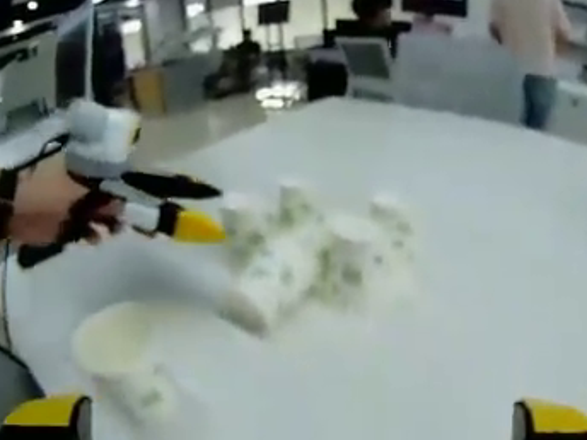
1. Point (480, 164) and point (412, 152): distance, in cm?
I get 14.8 cm.
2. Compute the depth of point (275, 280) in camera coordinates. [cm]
Roughly 32.5 cm.
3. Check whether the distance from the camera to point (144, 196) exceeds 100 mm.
yes
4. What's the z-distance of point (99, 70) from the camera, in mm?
Depth: 687 mm.
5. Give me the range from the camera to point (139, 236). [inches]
I'd say 20.2 in.
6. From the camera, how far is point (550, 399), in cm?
Roughly 22.2 cm.
